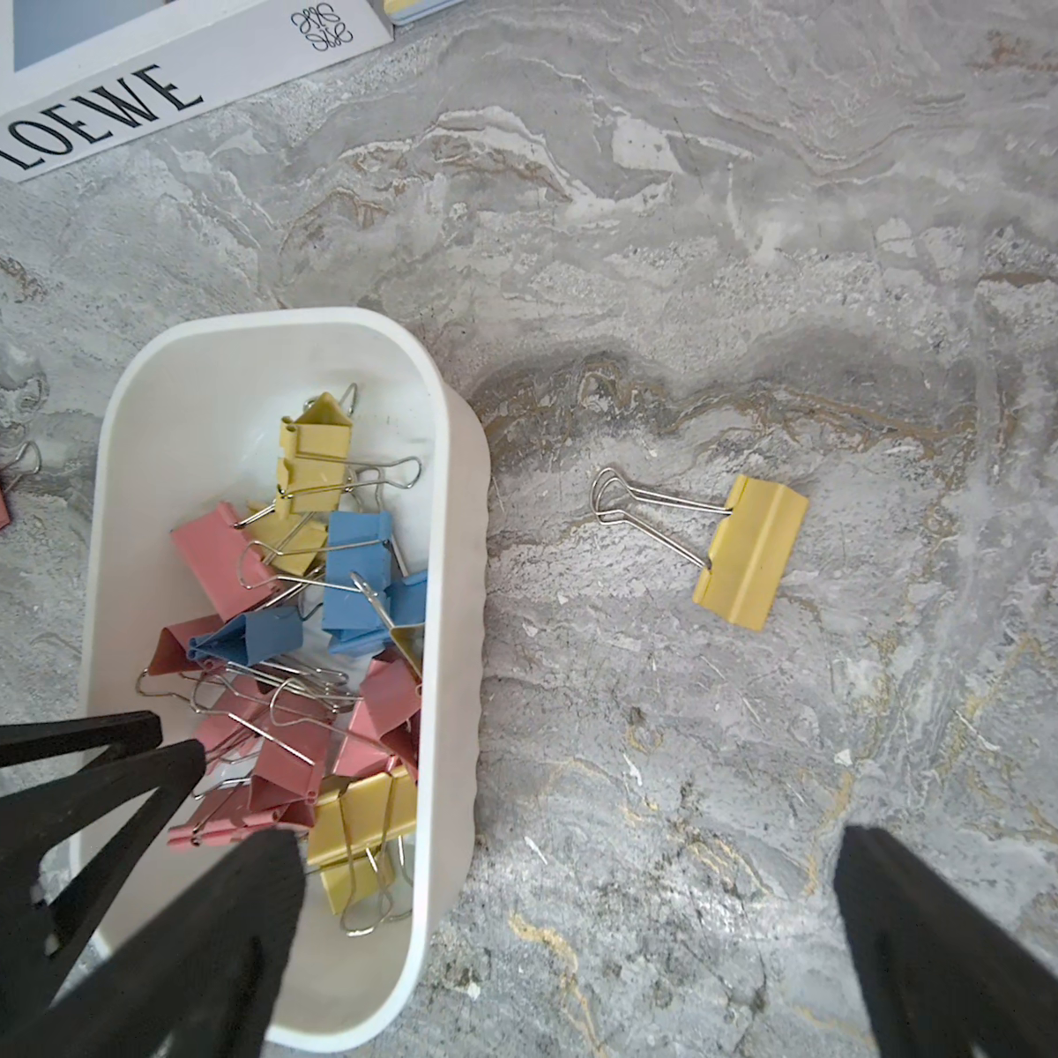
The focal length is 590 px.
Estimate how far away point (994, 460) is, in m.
0.217
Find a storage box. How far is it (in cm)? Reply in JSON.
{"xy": [57, 78], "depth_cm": 30.9}
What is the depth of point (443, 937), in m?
0.265
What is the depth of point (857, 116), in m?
0.236
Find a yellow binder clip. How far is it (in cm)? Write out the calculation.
Pixel: (745, 560)
Opposite edges: (591, 492), (786, 564)
Apparent span = √((786 - 591)² + (564 - 492)²) = 208 px
True span ≈ 8.5 cm
Distance from the camera = focal length · true span / apparent span = 590 · 8.5 / 208 = 24.1 cm
